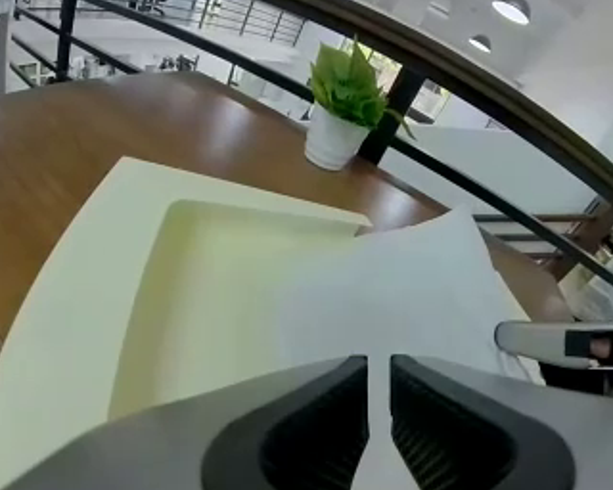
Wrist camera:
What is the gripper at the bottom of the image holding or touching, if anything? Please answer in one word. Paper
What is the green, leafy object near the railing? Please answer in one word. Plant
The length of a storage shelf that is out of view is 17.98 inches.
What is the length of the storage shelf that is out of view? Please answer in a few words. 17.98 inches
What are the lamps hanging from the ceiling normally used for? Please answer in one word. Lighting
Quick one: depth of pixel [552, 351] (centimeters)? 15.6 cm from the camera.
Give me the depth of the folder at [129, 288]. Measure in centimeters. Roughly 15.4 cm.
What is the distance between the camera and pixel [500, 255] (centimeters)? About 49.0 cm from the camera.
